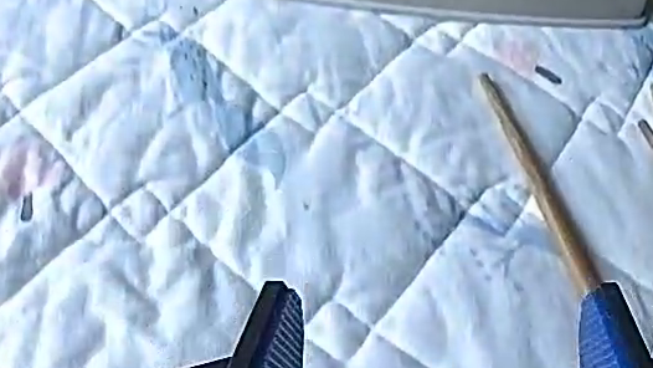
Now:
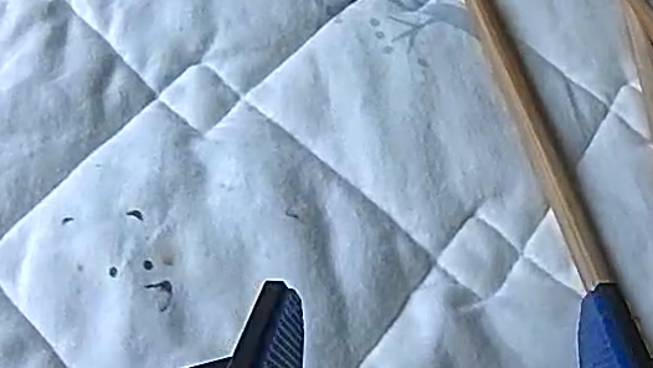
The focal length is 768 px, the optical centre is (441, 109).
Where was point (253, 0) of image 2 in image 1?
[371, 240]
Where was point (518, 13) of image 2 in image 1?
[590, 226]
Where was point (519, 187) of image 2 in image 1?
out of view
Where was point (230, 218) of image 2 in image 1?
out of view
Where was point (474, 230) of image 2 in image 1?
out of view
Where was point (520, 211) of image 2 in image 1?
out of view
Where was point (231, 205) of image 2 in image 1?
out of view
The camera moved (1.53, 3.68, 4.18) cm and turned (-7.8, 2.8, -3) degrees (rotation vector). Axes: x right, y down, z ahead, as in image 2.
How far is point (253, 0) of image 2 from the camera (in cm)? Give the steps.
Match in image 1: (371, 240)
Lens distortion: small
Without the rotation = (371, 240) rotated by (7.8, -2.8, 3) degrees = (330, 130)
Shift in y = 130 - 0 = 130 px
Pixels from centre = 130 - 109 = 21 px
Depth = (focal length * move down - pixels from centre * move ahead) / shift = (768 * 3.68 - 21 * 4.18) / 130 = (2826.24 - 87.78) / 130 = 2738.46 / 130 = 21.1 cm
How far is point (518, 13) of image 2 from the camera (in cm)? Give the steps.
Match in image 1: (590, 226)
Lens distortion: small
Without the rotation = (590, 226) rotated by (7.8, -2.8, 3) degrees = (546, 127)
Shift in y = 127 - 13 = 114 px
Pixels from centre = 127 - 109 = 18 px
Depth = (focal length * move down - pixels from centre * move ahead) / shift = (768 * 3.68 - 18 * 4.18) / 114 = (2826.24 - 75.24) / 114 = 2751 / 114 = 24.1 cm
